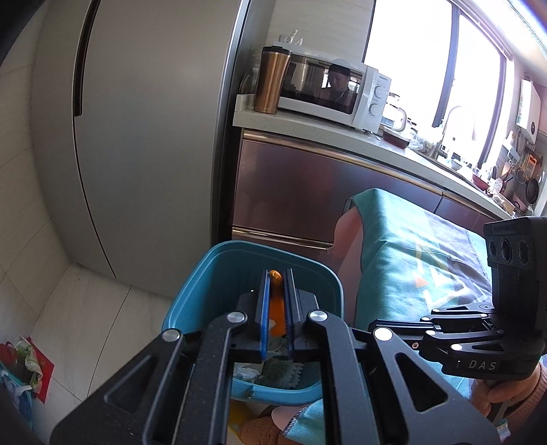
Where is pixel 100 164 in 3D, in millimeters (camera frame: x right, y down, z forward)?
(-536, -176, 463)

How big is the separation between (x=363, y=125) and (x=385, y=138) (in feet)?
0.498

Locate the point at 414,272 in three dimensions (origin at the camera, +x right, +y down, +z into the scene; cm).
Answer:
(19.0, 6.9, 23.6)

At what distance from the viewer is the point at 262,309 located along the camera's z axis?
8.5 cm

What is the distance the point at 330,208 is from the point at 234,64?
1.642 feet

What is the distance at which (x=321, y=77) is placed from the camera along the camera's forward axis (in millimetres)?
583

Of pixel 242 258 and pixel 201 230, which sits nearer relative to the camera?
pixel 242 258

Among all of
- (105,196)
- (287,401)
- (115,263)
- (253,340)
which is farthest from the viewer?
(115,263)

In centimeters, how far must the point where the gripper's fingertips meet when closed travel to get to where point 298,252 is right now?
62.6

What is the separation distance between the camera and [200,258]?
662mm

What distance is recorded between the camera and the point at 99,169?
0.472 meters

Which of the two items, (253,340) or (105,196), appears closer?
(253,340)

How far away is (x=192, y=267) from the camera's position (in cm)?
69.3

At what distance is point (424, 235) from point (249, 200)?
0.491m

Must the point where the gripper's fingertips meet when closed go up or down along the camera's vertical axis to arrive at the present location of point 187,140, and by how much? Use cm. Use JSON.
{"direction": "up", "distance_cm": 22.7}

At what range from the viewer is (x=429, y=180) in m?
0.573

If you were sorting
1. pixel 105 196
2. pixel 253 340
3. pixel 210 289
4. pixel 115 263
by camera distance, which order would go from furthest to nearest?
1. pixel 115 263
2. pixel 105 196
3. pixel 210 289
4. pixel 253 340

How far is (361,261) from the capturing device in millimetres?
331

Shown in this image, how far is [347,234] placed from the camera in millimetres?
510

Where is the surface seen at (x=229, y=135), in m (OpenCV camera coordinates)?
(-0.125, -0.234, 0.532)

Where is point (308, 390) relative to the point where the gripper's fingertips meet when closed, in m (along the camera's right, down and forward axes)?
(0.031, 0.122, 0.018)

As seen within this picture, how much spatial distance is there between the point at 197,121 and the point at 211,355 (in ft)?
1.561

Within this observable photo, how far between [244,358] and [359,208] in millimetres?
456

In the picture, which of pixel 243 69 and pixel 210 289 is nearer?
pixel 210 289

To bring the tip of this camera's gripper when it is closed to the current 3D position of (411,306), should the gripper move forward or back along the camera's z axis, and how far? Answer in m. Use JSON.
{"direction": "forward", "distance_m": 0.057}

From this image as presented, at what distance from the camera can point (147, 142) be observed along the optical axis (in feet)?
1.438

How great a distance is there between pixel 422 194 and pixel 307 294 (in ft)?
2.340
